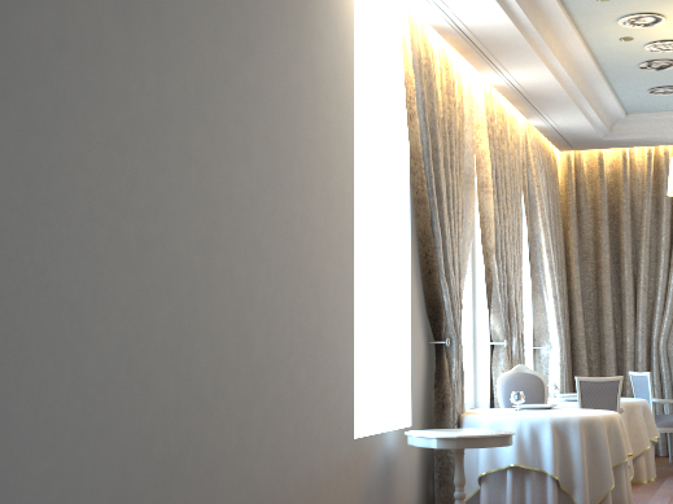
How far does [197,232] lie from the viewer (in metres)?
5.97

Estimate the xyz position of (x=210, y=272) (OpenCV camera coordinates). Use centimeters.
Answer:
(-65, 11, 610)

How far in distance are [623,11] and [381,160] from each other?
2530mm

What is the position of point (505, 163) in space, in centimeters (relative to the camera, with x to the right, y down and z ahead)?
(182, -95, 1231)

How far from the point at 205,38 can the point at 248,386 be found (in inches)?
76.1

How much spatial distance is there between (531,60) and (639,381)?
4.75 metres

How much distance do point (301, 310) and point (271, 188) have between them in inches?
33.5

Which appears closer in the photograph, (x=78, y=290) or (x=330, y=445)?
(x=78, y=290)

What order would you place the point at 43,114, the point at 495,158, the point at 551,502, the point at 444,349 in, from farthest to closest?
the point at 495,158 > the point at 444,349 > the point at 551,502 > the point at 43,114

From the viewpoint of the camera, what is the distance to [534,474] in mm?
9311

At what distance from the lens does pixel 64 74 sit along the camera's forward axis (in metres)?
4.88

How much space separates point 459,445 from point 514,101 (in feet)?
17.0

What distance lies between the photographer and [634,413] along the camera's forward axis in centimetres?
1191

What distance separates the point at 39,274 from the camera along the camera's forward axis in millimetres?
4702

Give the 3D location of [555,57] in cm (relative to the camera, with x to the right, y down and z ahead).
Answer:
(208, -184, 1071)

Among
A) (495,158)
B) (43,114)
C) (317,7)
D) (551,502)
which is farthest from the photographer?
(495,158)

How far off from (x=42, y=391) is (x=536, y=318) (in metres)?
10.2

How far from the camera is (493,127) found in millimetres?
11964

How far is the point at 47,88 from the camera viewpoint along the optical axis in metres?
4.76

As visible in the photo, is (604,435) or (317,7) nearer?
(317,7)

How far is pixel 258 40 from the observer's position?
6.74 metres

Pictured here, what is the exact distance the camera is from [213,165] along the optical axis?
242 inches
